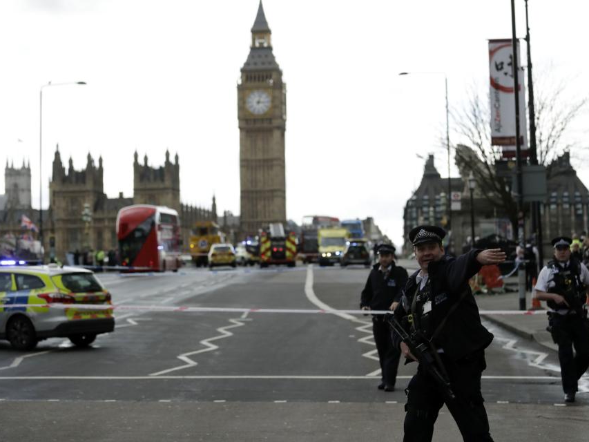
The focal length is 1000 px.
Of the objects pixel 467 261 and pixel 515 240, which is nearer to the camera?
pixel 467 261

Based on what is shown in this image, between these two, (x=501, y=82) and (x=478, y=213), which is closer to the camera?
(x=501, y=82)

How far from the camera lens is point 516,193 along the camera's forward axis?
22398 mm

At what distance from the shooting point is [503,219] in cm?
6391

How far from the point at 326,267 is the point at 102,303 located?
165 ft

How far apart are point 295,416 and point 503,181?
4125 cm

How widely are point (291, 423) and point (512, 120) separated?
724 inches

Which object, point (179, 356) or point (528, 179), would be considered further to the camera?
point (528, 179)

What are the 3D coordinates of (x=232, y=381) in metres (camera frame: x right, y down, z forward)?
(-0.75, 1.95, 12.13)

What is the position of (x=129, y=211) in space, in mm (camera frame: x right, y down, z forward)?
(-8625, -487, 52414)

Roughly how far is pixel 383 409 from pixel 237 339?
8098mm

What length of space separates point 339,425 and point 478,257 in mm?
3565

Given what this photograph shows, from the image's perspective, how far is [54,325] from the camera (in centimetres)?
1589

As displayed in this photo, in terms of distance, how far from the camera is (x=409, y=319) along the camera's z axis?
20.8 ft

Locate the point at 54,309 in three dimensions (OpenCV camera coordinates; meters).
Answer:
(-3.82, 1.41, 16.00)

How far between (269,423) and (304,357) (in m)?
5.74

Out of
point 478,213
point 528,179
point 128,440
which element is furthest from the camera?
point 478,213

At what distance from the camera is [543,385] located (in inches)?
453

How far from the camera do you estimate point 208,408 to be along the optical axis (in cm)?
997

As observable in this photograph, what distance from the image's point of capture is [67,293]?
16.2 meters

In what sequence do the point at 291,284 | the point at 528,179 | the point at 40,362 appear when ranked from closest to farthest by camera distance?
the point at 40,362
the point at 528,179
the point at 291,284

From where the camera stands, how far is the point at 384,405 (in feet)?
33.4

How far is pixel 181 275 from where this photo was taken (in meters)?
48.9
